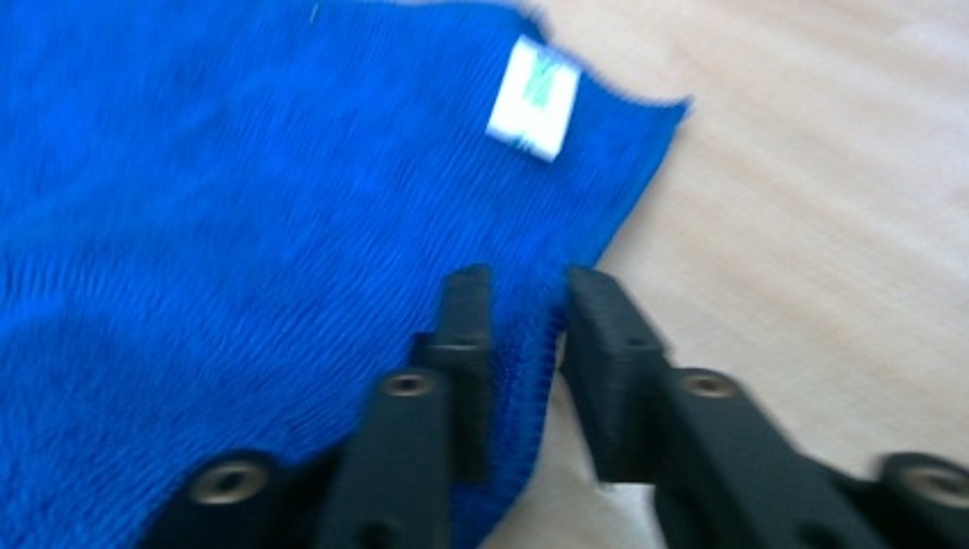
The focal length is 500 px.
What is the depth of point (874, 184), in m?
0.141
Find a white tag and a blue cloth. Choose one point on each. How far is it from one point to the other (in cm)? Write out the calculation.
White tag: pixel (535, 94), depth ≈ 14.1 cm
Blue cloth: pixel (257, 174), depth ≈ 13.6 cm
Offset across the image ≈ 8.1 cm
Depth offset = 14.1 - 13.6 = 0.5 cm
Straight-line distance = √(offset across the image² + depth offset²) = √(8.1² + 0.5²) = 8.1 cm
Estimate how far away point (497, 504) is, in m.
0.092
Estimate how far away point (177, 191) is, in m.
0.130
